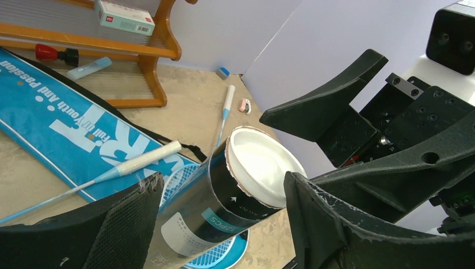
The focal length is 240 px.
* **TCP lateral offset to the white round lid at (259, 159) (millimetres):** right: 21
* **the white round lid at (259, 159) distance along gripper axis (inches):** 0.8
